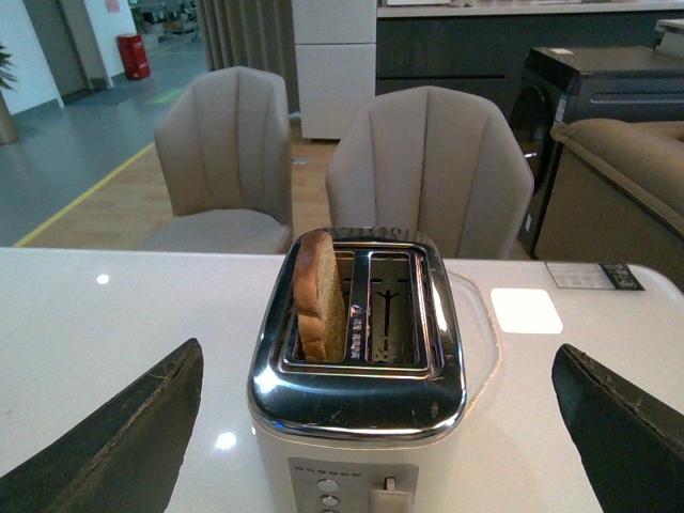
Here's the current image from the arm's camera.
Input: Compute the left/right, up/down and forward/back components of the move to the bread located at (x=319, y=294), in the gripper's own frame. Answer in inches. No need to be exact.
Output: The gripper should go 1 inch left, 5 inches down and 8 inches forward.
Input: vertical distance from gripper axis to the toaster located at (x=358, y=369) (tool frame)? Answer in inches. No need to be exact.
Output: The toaster located at (x=358, y=369) is 6 inches down.
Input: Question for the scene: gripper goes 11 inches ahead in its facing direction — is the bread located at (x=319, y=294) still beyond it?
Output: No.
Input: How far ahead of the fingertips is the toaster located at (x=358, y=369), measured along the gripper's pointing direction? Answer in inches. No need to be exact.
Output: Close to 6 inches.
